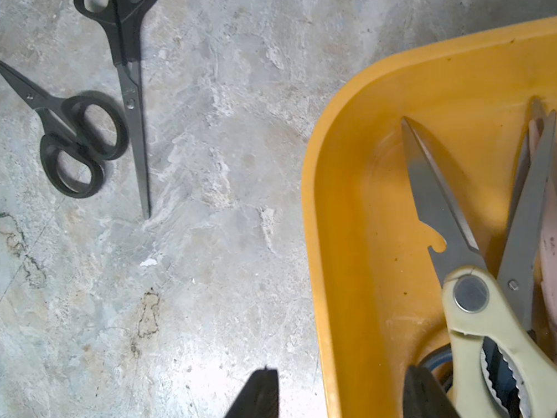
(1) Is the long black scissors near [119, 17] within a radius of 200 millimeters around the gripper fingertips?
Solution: No.
